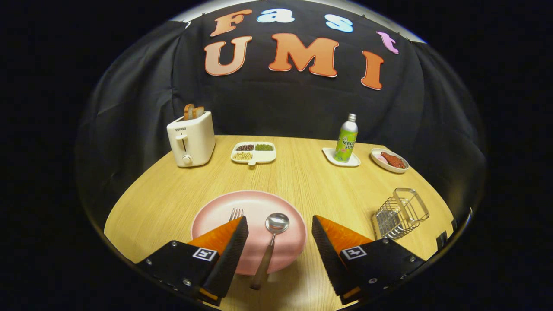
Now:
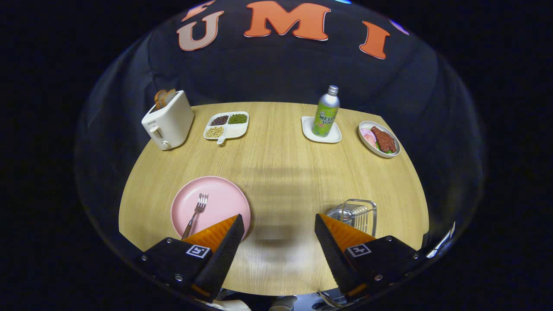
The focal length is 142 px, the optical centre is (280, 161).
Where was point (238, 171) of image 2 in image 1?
[275, 190]
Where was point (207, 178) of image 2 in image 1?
[244, 192]
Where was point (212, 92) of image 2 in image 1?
[231, 125]
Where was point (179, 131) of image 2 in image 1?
[205, 148]
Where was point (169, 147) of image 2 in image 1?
[189, 164]
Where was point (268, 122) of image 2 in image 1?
[293, 152]
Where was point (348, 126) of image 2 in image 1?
[361, 154]
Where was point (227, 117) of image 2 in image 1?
[252, 146]
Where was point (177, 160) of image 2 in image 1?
[198, 178]
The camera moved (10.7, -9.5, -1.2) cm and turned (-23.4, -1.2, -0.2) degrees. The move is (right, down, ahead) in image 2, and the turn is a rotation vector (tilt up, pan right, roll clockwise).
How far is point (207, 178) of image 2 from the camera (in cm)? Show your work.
Match in image 1: (244, 192)
Lens distortion: too large to triangulate
Depth ≈ 31.8 cm
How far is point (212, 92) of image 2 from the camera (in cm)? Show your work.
Match in image 1: (231, 125)
Lens distortion: too large to triangulate
Depth ≈ 64.9 cm
